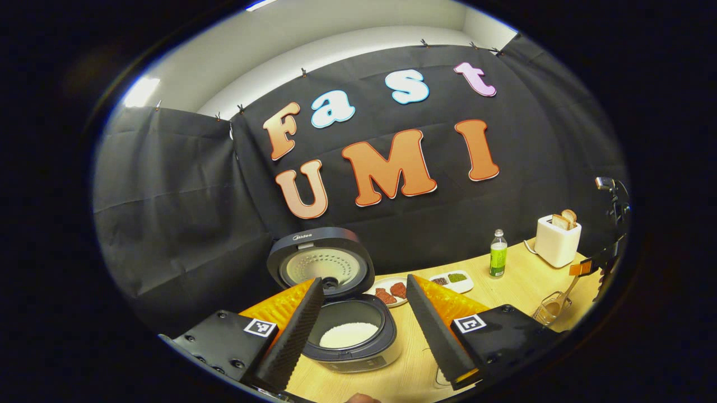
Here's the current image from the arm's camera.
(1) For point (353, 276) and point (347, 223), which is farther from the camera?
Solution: Point (347, 223).
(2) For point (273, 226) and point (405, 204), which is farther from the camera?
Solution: Point (273, 226).
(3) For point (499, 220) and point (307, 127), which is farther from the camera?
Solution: Point (307, 127).
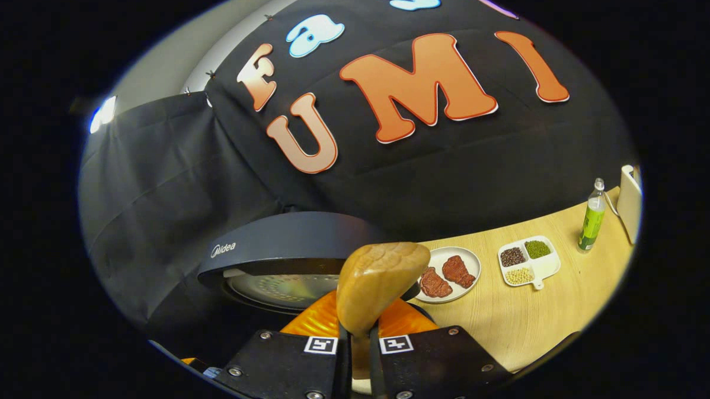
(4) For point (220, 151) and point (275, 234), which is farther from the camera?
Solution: Point (220, 151).
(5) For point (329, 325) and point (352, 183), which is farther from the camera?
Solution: Point (352, 183).
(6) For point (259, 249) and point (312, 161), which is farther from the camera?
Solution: Point (312, 161).
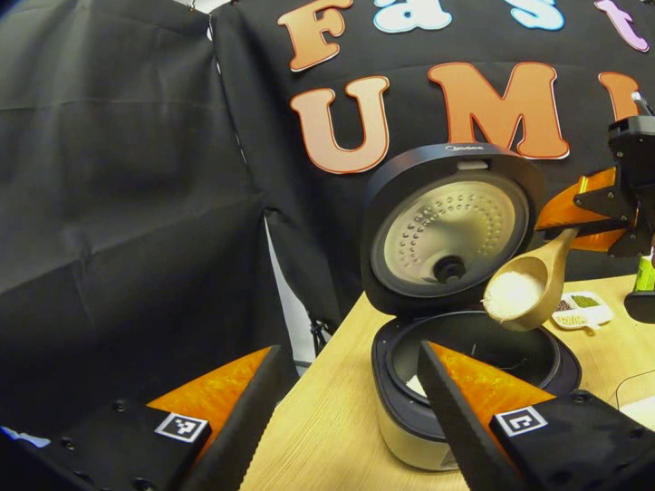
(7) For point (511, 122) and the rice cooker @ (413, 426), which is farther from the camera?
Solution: Point (511, 122).
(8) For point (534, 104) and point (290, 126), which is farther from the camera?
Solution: Point (290, 126).
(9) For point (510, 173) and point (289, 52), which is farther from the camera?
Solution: Point (289, 52).
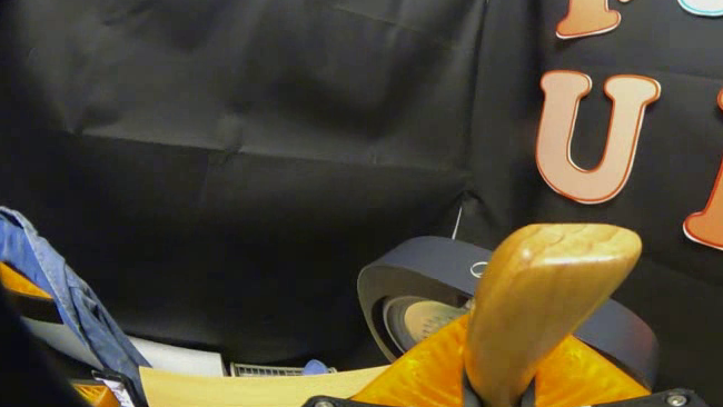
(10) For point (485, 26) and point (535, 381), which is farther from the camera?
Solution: Point (485, 26).
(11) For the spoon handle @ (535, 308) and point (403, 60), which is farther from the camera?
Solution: Point (403, 60).
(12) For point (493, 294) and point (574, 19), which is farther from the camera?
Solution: Point (574, 19).
